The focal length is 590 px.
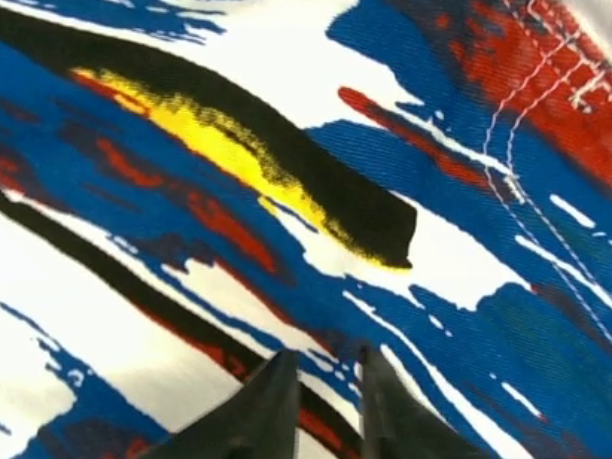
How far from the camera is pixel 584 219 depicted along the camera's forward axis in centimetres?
13.7

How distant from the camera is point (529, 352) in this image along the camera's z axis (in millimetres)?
150

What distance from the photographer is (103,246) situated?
0.567ft

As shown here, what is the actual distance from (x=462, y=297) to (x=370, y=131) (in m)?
0.049

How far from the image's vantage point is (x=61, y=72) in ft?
0.536

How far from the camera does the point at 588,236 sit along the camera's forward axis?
13.8cm

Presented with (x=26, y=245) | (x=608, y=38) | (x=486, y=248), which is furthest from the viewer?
(x=26, y=245)

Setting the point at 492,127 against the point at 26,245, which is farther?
the point at 26,245

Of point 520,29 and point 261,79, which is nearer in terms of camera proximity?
point 520,29

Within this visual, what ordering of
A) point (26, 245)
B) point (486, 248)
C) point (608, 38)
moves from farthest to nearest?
point (26, 245) > point (486, 248) > point (608, 38)

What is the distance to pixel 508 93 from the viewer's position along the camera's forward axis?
0.131m

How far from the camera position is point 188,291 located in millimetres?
170

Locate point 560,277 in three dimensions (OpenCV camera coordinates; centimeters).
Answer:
(6.4, 1.2, 14.3)

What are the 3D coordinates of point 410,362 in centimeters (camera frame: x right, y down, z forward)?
(2.9, 3.7, 15.9)

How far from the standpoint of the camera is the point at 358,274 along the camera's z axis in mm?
158

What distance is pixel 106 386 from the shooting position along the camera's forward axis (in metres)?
0.180

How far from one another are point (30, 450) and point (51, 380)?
2.5 cm

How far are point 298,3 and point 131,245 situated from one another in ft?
0.263

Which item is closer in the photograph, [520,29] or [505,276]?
[520,29]

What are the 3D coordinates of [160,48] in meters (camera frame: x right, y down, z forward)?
(-0.036, -0.045, 0.156)

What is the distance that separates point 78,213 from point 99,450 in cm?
7.4

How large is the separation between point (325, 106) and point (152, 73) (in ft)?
0.153
